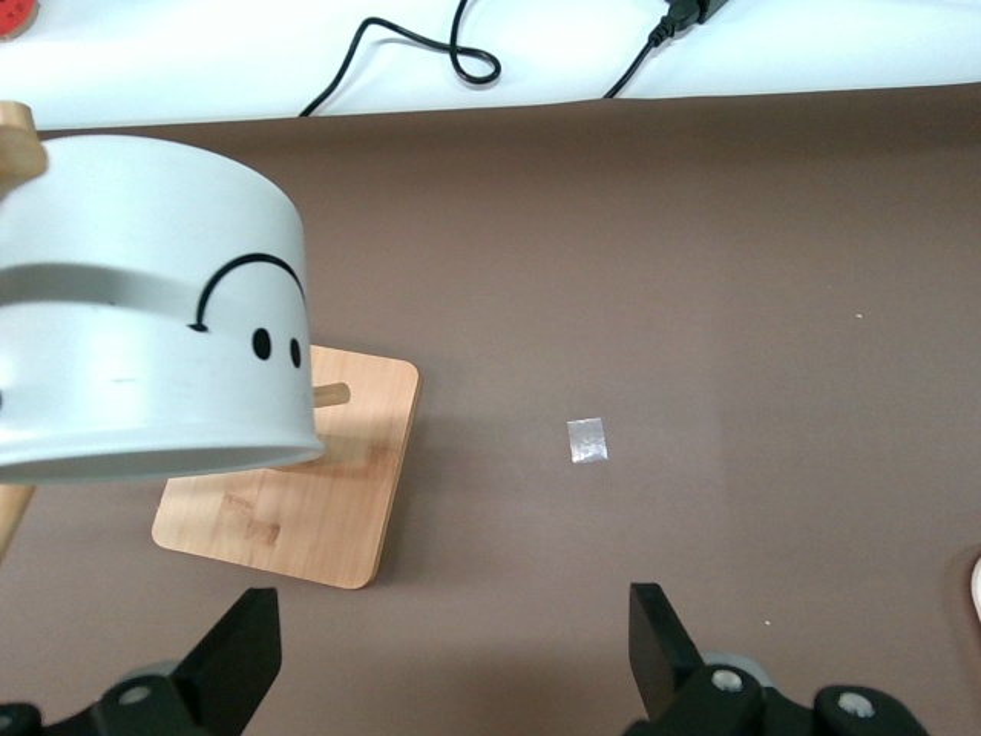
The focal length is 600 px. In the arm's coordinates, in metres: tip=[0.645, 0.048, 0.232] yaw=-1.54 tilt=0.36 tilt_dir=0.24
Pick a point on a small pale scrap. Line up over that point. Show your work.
Small pale scrap: at (587, 440)
Where the gripper would land: (511, 561)
Error right in the image ~ 0.055 m
Error up in the image ~ 0.080 m
Image right, in the arm's axes = (cos(yaw), sin(yaw)) = (cos(-1.54), sin(-1.54)) = (0.031, -1.000)
Image up, in the arm's axes = (-sin(yaw), cos(yaw)) = (1.000, 0.031)
Move = error right * image right + error up * image up = 0.055 * (0.031, -1.000) + 0.080 * (1.000, 0.031) = (0.082, -0.053) m
New position = tip + move = (0.645, 0.048) + (0.082, -0.053) = (0.727, -0.005) m
Length of the move = sqrt(0.082**2 + (-0.053)**2) = 0.098 m
Already lined up (within 0.02 m)? 0.098 >= 0.02, so no
